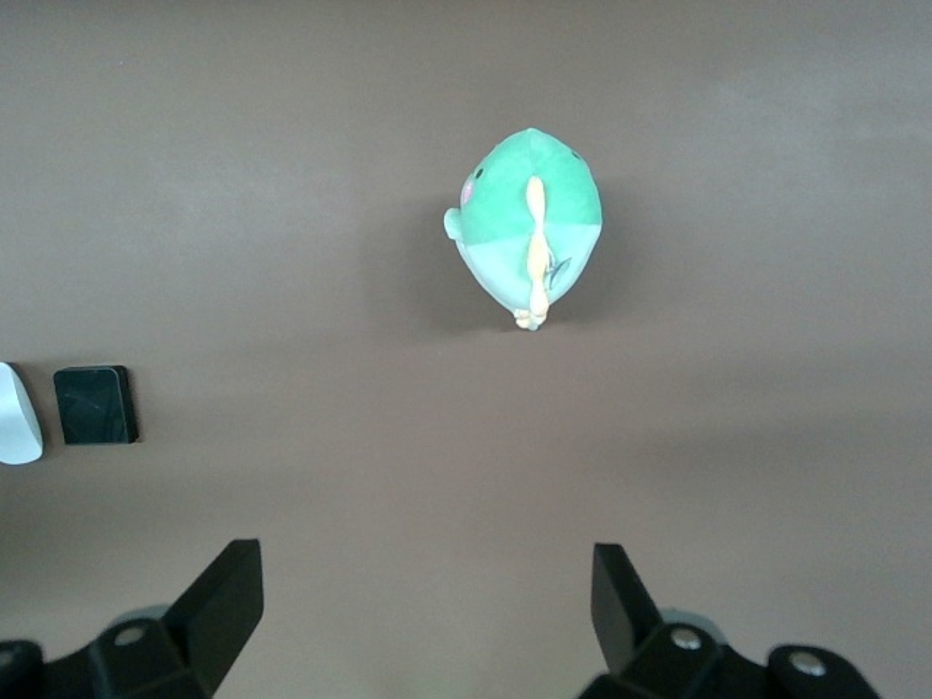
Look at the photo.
How wide does the phone located at <96, 404> measure?
79 millimetres
